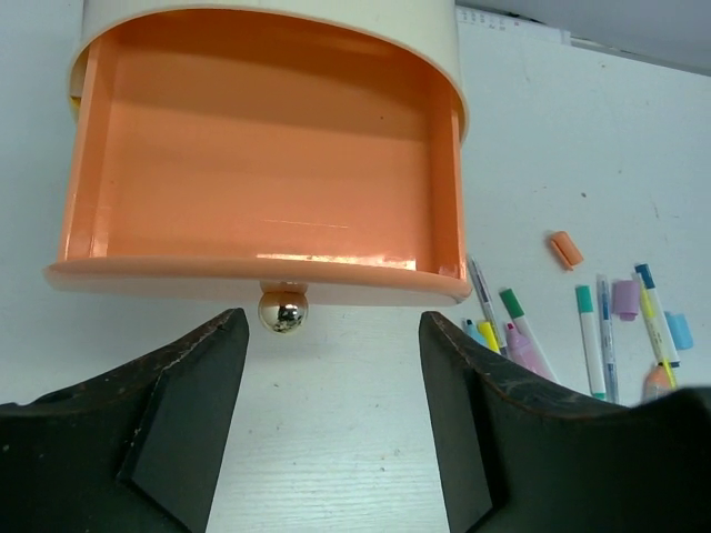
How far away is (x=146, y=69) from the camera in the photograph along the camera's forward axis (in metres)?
0.224

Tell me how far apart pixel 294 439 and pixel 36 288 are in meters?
0.248

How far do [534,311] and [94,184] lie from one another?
1.397 ft

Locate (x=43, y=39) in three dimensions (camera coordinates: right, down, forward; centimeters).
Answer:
(-28.1, -21.4, 40.0)

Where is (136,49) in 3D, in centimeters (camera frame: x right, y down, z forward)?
(-10.9, -11.4, 22.2)

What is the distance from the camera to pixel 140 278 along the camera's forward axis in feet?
0.550

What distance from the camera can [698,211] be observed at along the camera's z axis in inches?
22.50

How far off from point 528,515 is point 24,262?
41.1 cm

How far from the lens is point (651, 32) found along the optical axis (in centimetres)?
60.9

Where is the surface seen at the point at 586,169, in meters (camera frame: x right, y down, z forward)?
(0.296, -0.125, 0.536)

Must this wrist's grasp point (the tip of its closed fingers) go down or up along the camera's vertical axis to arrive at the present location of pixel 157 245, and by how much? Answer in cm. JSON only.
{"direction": "up", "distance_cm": 2.9}

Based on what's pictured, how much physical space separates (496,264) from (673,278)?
252 mm

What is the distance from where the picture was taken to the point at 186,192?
222 millimetres

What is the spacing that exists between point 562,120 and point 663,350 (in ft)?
0.984

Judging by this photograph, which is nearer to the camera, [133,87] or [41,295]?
[133,87]

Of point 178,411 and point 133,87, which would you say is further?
point 133,87

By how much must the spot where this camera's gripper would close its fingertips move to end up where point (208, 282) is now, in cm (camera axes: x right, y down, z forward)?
(-4.9, -1.2, 2.1)

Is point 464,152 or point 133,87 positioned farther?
point 464,152

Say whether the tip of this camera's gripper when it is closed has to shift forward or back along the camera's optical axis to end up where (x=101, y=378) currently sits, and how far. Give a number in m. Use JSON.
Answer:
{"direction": "back", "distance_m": 0.061}

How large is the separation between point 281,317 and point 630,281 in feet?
1.519

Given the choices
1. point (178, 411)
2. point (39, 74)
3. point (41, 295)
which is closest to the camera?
point (178, 411)

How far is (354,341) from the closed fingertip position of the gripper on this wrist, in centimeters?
26.6

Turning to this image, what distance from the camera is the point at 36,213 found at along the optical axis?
36.4 cm

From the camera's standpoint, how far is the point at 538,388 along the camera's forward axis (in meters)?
0.081

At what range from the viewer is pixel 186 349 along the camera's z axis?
10.5 centimetres

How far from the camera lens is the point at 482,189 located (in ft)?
1.601

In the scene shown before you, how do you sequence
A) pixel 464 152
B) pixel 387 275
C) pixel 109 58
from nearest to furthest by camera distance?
pixel 387 275 < pixel 109 58 < pixel 464 152
